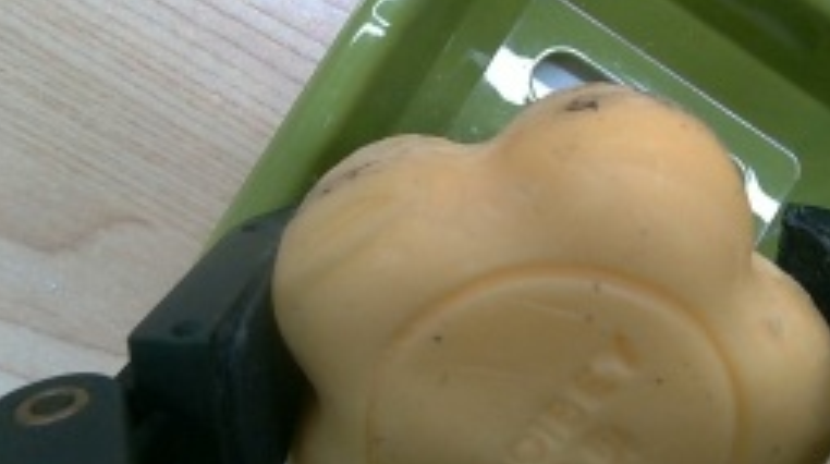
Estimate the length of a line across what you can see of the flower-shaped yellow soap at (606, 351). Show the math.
Actual span ≈ 5.6 cm
Edges: (297, 436), (805, 297)
Span in the image = sqrt((805 - 297)^2 + (436 - 297)^2) = 527 px
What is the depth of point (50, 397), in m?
0.06
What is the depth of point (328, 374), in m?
0.07
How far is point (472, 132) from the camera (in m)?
0.13
